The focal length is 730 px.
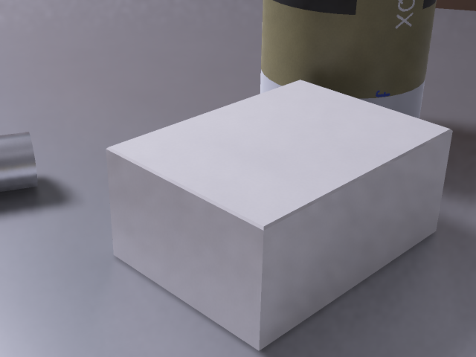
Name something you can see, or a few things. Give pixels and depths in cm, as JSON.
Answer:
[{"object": "box", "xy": [275, 203], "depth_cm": 24.1}]

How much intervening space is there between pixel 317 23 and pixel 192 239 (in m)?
0.139

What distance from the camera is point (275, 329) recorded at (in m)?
0.252

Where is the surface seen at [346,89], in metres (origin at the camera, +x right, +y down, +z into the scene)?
(0.053, -0.043, 0.353)

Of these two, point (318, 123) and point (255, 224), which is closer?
point (255, 224)

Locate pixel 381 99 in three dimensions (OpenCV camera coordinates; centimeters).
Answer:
(7.0, -3.9, 35.8)

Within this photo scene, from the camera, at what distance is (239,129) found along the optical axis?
29.5cm

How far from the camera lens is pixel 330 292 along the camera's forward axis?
0.891 ft

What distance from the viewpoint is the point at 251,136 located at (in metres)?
0.289

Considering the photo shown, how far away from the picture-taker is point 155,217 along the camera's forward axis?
269 millimetres

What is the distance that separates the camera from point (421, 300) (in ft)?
0.912

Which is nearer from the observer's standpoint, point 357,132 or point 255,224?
point 255,224

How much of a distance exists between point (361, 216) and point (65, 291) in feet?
0.381

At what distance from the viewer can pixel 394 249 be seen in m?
0.298

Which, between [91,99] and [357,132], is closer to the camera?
[357,132]

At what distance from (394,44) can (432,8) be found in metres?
0.031

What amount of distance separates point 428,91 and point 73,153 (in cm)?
23.6

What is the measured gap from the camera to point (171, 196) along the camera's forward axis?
25.7 centimetres
